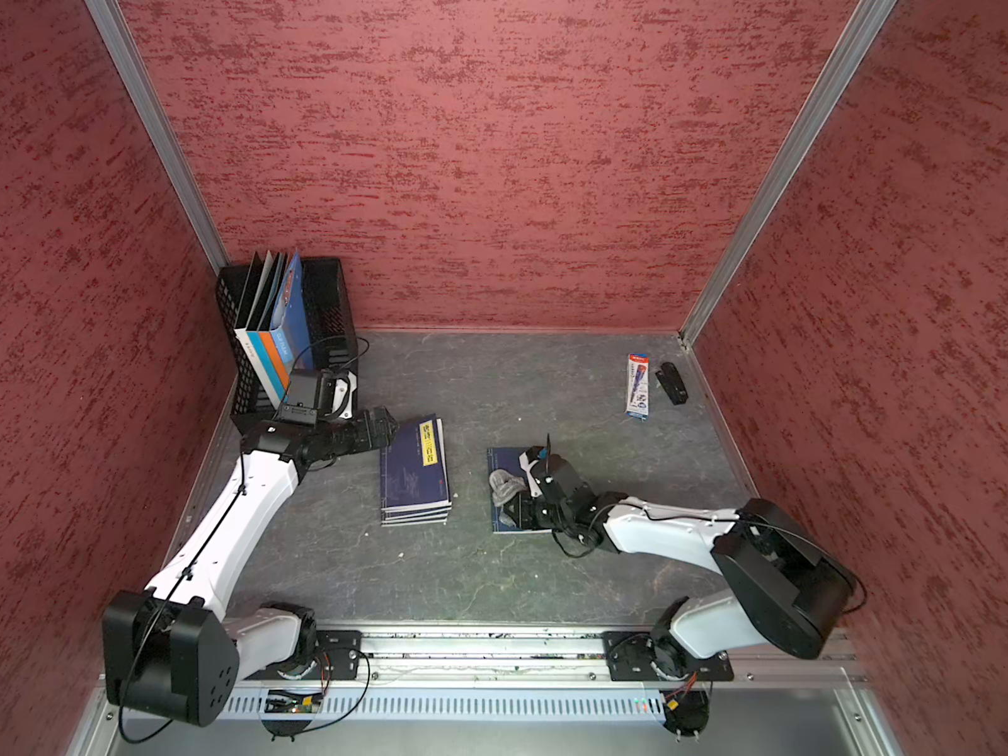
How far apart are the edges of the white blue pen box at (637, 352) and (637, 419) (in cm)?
18.9
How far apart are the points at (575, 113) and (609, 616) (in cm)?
90.2
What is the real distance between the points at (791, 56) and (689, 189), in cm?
24.9
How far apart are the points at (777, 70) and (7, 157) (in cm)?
117.0
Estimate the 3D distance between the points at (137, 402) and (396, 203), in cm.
62.7
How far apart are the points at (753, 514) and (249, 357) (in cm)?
80.9
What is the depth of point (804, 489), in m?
0.87
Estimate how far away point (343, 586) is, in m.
0.83
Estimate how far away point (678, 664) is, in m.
0.66
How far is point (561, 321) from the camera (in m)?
1.24
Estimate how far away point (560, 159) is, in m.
0.90
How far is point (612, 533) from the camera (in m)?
0.63
